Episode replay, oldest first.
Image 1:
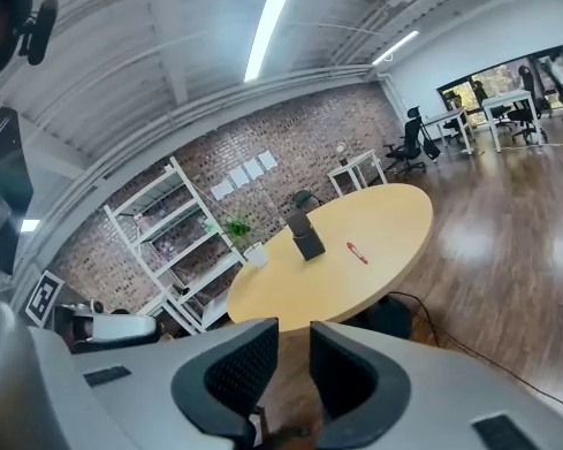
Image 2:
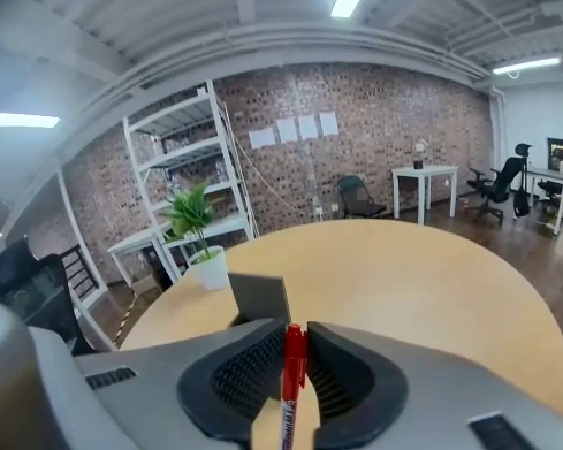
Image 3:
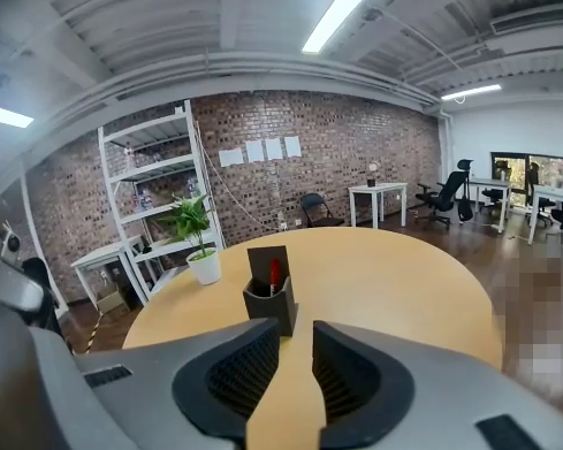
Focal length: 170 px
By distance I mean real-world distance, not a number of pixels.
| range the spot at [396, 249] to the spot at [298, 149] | 7.2ft |
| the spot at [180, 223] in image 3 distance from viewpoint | 1.6ft |
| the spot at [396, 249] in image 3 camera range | 1.7ft |
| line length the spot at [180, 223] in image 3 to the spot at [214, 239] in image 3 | 4.4ft |
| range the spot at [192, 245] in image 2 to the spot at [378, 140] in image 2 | 9.6ft |
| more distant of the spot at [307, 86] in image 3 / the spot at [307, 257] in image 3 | the spot at [307, 86] in image 3 |
